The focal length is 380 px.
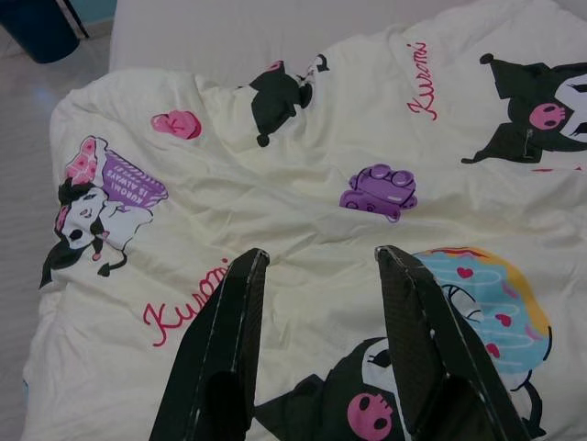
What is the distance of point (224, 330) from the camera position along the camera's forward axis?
7.5cm

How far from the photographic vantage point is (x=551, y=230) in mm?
415

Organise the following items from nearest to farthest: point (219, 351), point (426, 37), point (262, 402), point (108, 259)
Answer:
1. point (219, 351)
2. point (262, 402)
3. point (108, 259)
4. point (426, 37)

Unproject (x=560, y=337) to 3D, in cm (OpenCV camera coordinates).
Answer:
(24.2, 10.6, 34.7)

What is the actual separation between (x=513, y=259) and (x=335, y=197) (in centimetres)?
20.6

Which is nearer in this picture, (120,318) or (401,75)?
(120,318)

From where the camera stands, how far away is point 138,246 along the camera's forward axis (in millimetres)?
457

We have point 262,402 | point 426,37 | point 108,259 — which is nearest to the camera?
point 262,402

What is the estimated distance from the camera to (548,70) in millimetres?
523

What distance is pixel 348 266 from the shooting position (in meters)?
0.417

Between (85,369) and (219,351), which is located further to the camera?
(85,369)

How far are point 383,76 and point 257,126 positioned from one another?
0.677ft

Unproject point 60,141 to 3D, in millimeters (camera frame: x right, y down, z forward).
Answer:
(-385, -132, 622)

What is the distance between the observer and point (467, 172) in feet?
1.519

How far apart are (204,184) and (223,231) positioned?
6.9 centimetres

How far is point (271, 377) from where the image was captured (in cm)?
36.1

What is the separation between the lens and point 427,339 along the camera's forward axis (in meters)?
0.075

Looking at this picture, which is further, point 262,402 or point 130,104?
point 130,104

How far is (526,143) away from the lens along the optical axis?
18.93 inches

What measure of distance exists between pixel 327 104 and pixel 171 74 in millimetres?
259

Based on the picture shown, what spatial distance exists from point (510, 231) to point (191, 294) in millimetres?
362

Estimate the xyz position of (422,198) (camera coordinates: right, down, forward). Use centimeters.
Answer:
(14.8, -2.6, 44.4)

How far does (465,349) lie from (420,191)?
1.310ft
